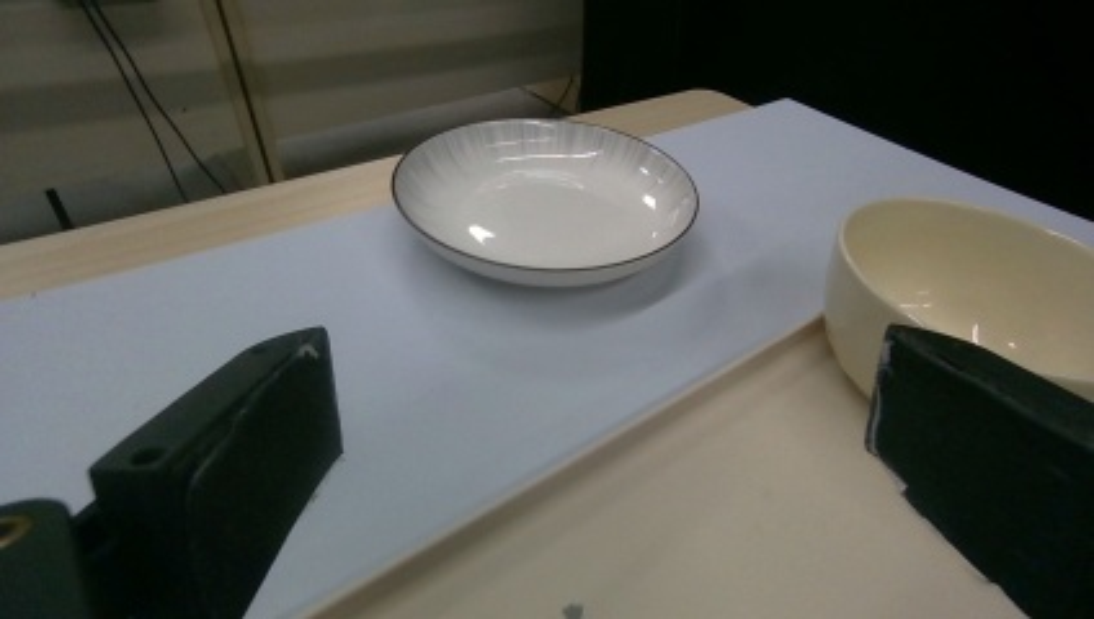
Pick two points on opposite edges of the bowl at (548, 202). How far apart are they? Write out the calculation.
Real size ≈ 17.3 cm
Edge pixels: (396, 202), (697, 202)
Apparent size = 697 − 396 = 301 px
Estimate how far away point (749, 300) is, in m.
0.309
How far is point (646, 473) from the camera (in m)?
0.218
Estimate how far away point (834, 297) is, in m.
0.240
